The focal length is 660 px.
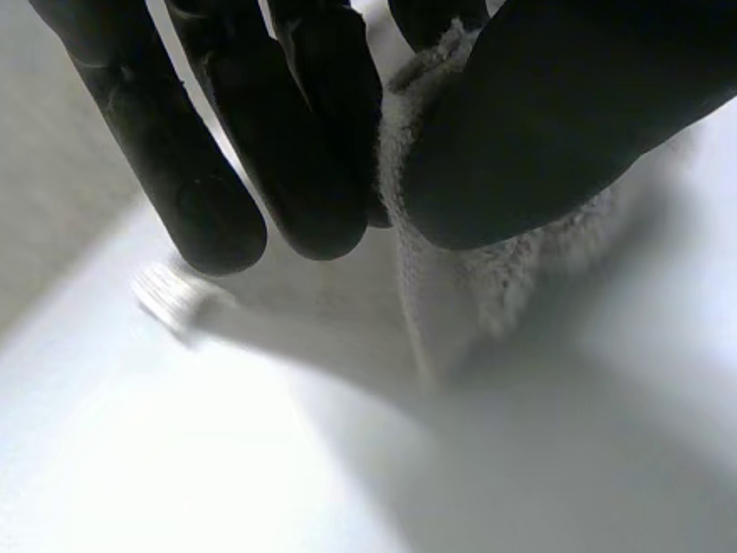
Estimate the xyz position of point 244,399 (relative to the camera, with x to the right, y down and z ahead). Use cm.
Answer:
(-5.8, 5.8, 31.4)

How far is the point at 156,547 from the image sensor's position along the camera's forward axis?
28.3 centimetres

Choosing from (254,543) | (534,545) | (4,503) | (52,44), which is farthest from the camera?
(52,44)

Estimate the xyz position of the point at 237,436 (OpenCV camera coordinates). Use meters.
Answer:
(-0.058, 0.071, 0.299)

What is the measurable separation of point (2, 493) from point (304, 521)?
0.269 m

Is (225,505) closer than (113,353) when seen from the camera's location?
Yes

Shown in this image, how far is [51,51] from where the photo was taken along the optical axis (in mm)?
601

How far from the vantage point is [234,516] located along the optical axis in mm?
266

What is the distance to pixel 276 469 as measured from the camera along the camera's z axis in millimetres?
270

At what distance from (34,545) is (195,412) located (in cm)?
11.6

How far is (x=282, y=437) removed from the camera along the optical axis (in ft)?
0.923

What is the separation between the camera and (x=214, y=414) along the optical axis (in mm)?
320

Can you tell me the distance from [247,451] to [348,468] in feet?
0.192

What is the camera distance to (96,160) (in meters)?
0.644

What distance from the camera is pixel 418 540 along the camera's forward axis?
0.217 m

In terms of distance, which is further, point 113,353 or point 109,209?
point 109,209

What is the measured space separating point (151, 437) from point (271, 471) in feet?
0.330
